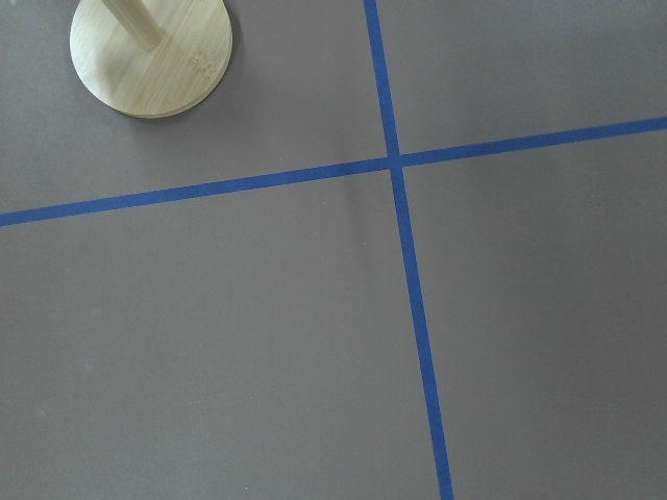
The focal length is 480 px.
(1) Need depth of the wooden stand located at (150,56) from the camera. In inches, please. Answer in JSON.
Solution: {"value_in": 14.8}
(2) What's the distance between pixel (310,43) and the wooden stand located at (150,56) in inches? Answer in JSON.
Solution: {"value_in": 4.9}
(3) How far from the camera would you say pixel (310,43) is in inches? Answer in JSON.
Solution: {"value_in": 15.4}
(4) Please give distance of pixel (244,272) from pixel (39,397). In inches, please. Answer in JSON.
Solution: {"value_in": 7.4}
